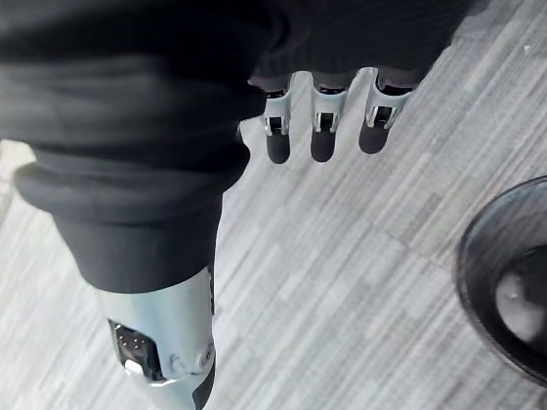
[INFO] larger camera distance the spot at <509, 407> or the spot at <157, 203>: the spot at <509, 407>
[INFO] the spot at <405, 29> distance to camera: 6 centimeters
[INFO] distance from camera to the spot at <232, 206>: 111 centimeters
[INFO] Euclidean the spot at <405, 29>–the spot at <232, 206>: 107 centimeters
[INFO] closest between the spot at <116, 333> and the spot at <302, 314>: the spot at <116, 333>
